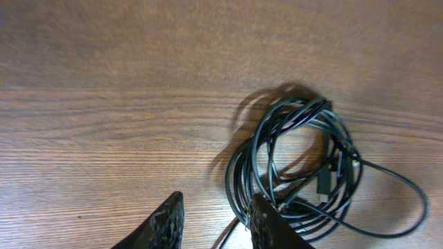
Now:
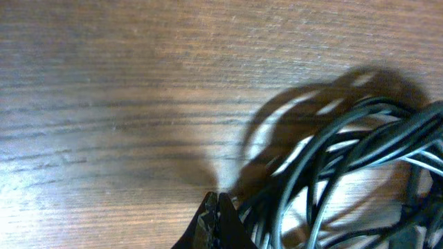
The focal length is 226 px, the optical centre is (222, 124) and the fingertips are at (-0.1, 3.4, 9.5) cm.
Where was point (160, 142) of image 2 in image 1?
[196, 115]
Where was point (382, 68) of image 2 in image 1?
[297, 83]
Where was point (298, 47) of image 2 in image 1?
[257, 73]
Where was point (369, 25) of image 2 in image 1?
[288, 64]
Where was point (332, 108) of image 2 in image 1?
[277, 102]
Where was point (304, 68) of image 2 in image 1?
[261, 82]
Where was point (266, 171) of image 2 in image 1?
[248, 134]
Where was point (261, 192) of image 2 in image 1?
[245, 145]
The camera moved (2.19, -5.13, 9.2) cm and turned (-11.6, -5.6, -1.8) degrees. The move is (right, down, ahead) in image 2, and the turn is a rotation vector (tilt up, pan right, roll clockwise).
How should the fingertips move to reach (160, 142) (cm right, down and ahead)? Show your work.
In image 1: (196, 115)
Lens distortion: small
Corrected for the turn = (196, 115) rotated by (11.6, 5.6, 1.8) degrees = (219, 68)
Parallax in y = 68 − 142 = -74 px
Pixels from centre = 68 − 124 = -56 px
Depth = (focal length × move down − pixels from centre × move ahead) / parallax = (226 × (-5.13) − (-56) × 9.2) / (-74) = (-1159.38 − (-515.2)) / (-74) = -644.18 / (-74) = 8.7 cm
Right of the camera = (x − centre x) × depth / focal length = (160 − 222) × 8.7 / 226 = -2.4 cm
Down from the camera = (y − centre y) × depth / focal length = (142 − 124) × 8.7 / 226 = 0.7 cm
From the fingertips = (right, down, depth) − fingertips = (-2.4, 0.7, 8.7) − (-0.1, 3.4, 9.5) = (-2.3, -2.7, -0.8) cm
Between the fingers? no
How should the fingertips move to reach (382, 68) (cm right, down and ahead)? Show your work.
In image 1: (297, 83)
Lens distortion: small
Corrected for the turn = (297, 83) rotated by (11.6, 5.6, 1.8) degrees = (330, 34)
Parallax in x = 330 − 382 = -52 px
Pixels from centre = 330 − 222 = 108 px
Depth = (focal length × move right − pixels from centre × move ahead) / parallax = (226 × 2.19 − 108 × 9.2) / (-52) = (494.94 − 993.6) / (-52) = -498.66 / (-52) = 9.6 cm
Right of the camera ≈ 6.9 cm
Down from the camera ≈ -2.5 cm
From the fingertips = (right, down, depth) − fingertips = (6.9, -2.5, 9.6) − (-0.1, 3.4, 9.5) = (7.0, -5.9, 0.1) cm
Between the fingers? no
